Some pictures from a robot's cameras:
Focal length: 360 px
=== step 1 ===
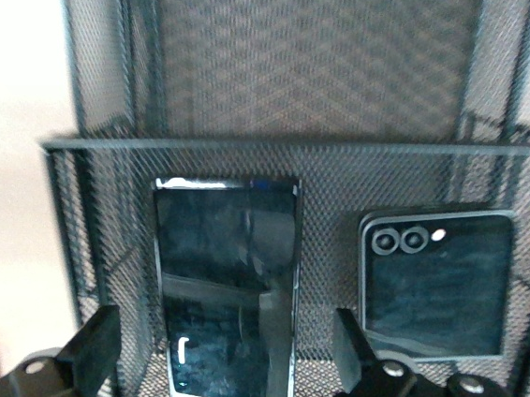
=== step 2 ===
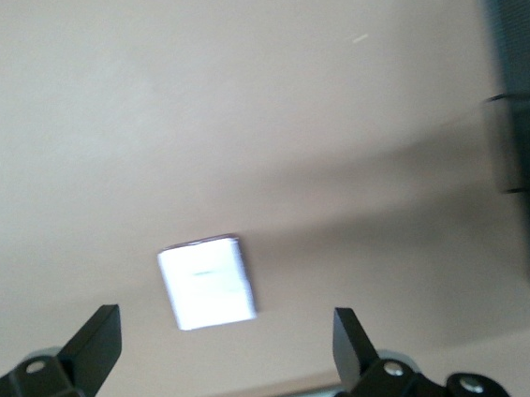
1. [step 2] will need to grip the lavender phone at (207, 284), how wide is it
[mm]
roughly 84mm
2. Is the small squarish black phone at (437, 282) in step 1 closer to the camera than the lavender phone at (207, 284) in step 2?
yes
